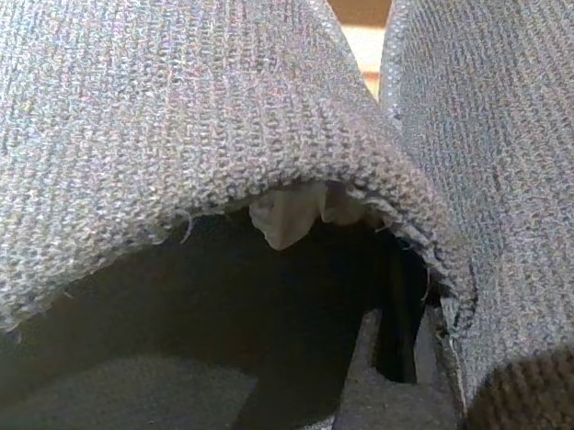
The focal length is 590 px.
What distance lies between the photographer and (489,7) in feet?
0.35

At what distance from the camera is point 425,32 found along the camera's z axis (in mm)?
124

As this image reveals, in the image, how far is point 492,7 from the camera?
0.350ft

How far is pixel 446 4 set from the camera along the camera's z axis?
0.12m

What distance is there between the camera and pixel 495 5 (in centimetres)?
10.7

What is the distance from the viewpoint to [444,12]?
4.71 inches

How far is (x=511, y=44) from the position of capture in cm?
10.0
